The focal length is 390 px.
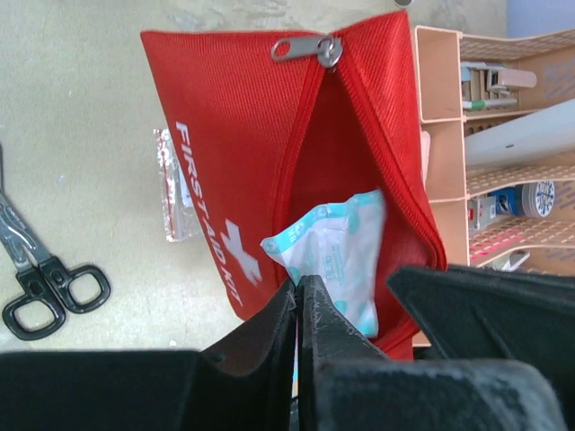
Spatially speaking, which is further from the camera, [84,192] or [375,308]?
[84,192]

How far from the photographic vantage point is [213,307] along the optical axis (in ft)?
1.133

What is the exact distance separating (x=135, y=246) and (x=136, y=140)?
8.1 centimetres

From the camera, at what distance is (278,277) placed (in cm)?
16.3

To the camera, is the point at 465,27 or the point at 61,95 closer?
the point at 61,95

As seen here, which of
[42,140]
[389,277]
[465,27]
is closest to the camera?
[389,277]

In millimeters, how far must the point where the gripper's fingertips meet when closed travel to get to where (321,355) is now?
70

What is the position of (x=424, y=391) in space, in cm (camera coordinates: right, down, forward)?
(1.2, 1.5, 3.2)

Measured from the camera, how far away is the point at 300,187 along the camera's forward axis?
149 millimetres

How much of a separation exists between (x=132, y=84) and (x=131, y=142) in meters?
0.043

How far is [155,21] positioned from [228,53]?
191 mm

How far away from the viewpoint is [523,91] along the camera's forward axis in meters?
0.535

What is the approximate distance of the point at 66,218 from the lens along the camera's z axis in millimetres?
285

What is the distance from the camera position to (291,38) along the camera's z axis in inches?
5.48

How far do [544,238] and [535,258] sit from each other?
4.04 inches

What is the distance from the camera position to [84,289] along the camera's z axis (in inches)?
11.54

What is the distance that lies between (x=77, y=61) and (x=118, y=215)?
0.110 meters

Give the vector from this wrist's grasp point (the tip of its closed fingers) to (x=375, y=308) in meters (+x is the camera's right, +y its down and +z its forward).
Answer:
(0.033, 0.016, 0.026)

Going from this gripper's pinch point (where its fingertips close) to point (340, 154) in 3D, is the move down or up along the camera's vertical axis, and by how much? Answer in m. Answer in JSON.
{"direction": "up", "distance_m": 0.049}

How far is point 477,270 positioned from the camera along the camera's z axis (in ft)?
0.489

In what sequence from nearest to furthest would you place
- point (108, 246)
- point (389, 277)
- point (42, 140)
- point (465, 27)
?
point (389, 277) < point (42, 140) < point (108, 246) < point (465, 27)

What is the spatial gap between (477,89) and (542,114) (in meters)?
0.205

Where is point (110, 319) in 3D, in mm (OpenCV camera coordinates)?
(-132, 79, 304)

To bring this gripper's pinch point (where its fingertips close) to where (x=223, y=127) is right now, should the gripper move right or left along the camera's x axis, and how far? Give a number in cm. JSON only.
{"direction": "left", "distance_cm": 3.2}

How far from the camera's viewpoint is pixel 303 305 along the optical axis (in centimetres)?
11.6

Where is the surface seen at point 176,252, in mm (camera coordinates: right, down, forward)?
(-90, 31, 325)

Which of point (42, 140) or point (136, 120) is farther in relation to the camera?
point (136, 120)
